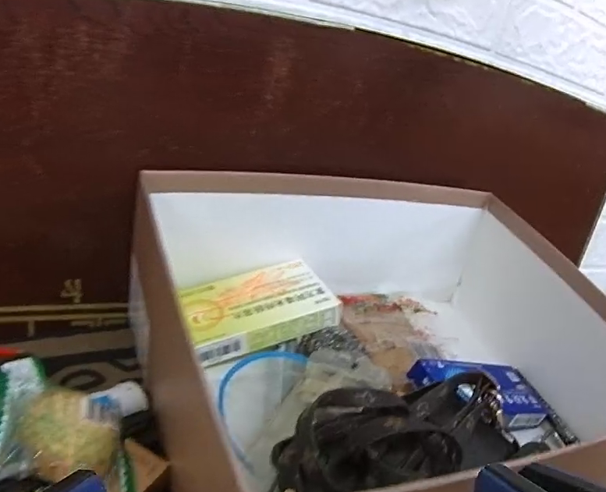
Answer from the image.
> What's the camera's distance to pixel (145, 61)? (in cm) Return JSON.
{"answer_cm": 35.5}
> camera to pixel (331, 253) distance pls
(in cm) Return JSON.
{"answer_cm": 46.9}
> Please report the distance between the lens and pixel (79, 93). (in cm) Return JSON.
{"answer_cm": 34.5}
> Estimate the camera's range to pixel (175, 16). (in cm) Return JSON.
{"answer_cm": 34.9}
